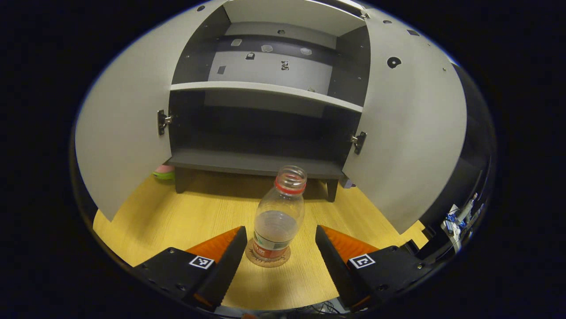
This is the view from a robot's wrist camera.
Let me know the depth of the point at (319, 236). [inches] 5.0in.
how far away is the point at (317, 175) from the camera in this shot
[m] 0.338m.
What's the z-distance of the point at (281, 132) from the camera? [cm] 53.2cm.
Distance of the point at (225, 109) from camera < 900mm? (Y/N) Y.
